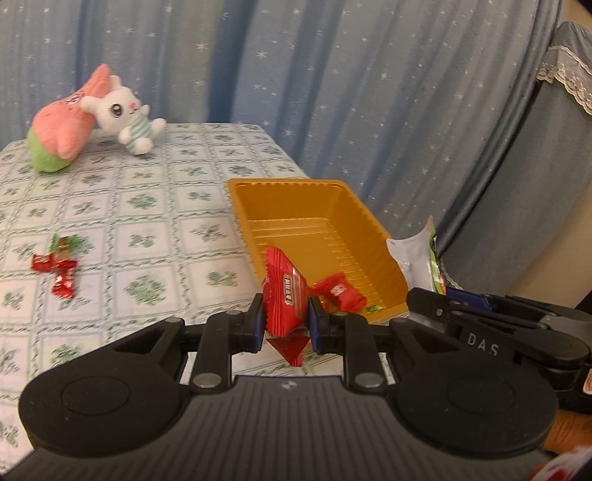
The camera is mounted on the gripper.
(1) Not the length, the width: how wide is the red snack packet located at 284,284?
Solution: The width across the red snack packet located at 284,284 works out to 22 millimetres.
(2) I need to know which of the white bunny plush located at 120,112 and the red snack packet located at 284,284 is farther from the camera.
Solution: As for the white bunny plush located at 120,112 and the red snack packet located at 284,284, the farther away is the white bunny plush.
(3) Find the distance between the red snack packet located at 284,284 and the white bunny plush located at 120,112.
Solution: The direct distance between the red snack packet located at 284,284 and the white bunny plush located at 120,112 works out to 505 millimetres.
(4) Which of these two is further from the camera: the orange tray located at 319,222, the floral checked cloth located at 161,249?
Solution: Checking the orange tray located at 319,222 against the floral checked cloth located at 161,249, the farther from the camera turns out to be the orange tray.
